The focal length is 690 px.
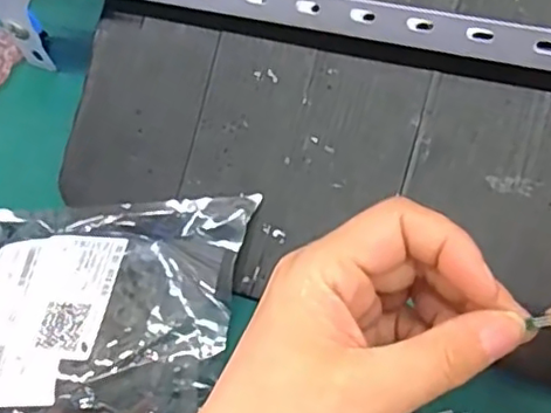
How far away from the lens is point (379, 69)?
0.32m

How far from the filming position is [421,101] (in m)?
0.31

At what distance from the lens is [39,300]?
0.31 metres

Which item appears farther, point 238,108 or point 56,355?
point 238,108

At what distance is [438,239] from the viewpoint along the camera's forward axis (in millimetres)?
217

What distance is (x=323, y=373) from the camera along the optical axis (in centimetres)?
20.6

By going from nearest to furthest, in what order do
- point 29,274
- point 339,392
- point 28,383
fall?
point 339,392 < point 28,383 < point 29,274

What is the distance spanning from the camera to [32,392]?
287 mm

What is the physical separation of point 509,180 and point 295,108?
4.10 inches

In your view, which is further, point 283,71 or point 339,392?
point 283,71

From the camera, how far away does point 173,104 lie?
350mm

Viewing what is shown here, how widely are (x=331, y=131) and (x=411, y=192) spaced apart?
1.89 inches

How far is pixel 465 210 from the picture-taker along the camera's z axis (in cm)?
30.4

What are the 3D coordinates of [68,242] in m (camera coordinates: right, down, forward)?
(-0.096, 0.017, 0.327)

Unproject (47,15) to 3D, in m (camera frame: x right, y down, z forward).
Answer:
(-0.144, -0.120, 0.449)

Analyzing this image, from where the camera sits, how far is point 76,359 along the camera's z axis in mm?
290

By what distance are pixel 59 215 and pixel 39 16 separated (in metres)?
0.16

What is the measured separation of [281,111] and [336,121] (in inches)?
1.07

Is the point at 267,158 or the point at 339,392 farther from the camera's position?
the point at 267,158

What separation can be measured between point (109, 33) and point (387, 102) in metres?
0.15

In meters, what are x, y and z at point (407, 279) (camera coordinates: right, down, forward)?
(0.045, 0.025, 0.233)

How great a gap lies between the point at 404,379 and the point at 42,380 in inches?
6.24

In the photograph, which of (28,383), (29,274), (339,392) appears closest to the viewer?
(339,392)
